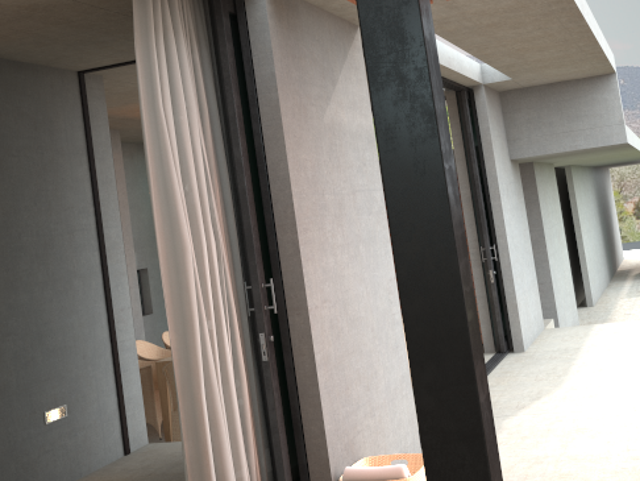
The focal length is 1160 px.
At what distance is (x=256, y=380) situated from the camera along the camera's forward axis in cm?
665

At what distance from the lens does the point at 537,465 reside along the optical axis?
8466 mm

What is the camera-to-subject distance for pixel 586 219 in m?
27.1

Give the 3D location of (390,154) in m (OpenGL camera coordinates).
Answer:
(0.14, 0.17, -2.28)

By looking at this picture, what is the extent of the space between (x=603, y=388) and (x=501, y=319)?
3.19 meters

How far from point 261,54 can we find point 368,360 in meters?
2.20

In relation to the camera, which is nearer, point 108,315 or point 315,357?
point 315,357

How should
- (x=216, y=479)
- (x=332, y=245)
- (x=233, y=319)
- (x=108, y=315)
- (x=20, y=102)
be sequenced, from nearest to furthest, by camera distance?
(x=216, y=479)
(x=233, y=319)
(x=332, y=245)
(x=20, y=102)
(x=108, y=315)

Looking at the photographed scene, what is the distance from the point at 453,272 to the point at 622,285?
93.9 ft

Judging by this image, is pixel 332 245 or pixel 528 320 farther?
pixel 528 320

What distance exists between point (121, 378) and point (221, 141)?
10.0ft

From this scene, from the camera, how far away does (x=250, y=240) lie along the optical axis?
646cm

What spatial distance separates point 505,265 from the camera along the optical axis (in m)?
14.5

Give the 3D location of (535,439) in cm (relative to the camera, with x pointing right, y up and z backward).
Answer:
(164, -151, -936)

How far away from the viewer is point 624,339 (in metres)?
14.6

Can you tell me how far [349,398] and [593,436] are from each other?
9.38 ft

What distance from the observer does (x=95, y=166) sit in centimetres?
892

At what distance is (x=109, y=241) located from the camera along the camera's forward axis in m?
9.05

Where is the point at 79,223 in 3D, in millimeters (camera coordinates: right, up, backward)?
(-1793, 123, -8603)

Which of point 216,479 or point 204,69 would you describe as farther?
point 204,69

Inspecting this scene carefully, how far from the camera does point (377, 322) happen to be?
314 inches

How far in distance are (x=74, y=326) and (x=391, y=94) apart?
644cm

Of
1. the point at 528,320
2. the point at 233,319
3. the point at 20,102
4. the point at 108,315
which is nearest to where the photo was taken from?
the point at 233,319
